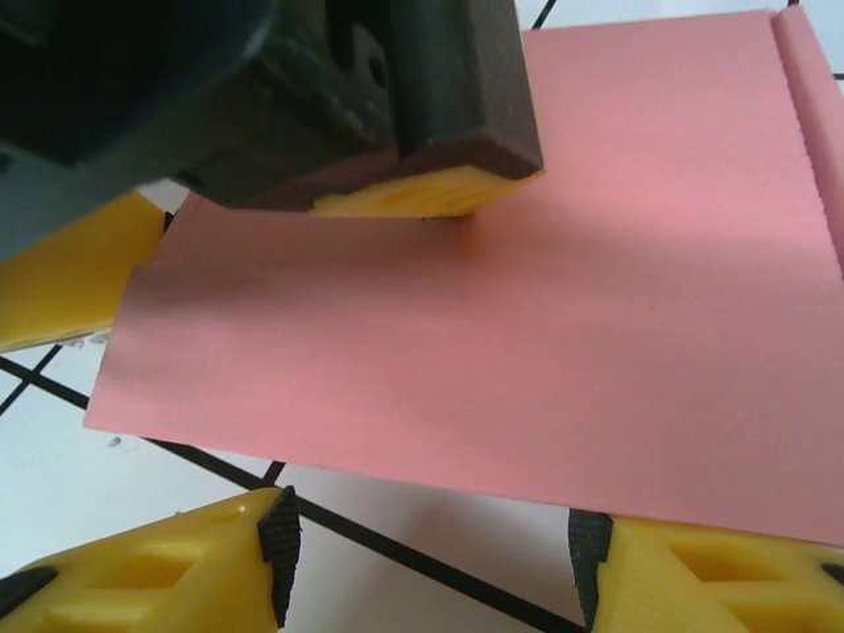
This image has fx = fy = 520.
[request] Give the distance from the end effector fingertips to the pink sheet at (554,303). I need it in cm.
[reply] 4.5 cm
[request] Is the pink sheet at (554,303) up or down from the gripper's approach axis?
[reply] up
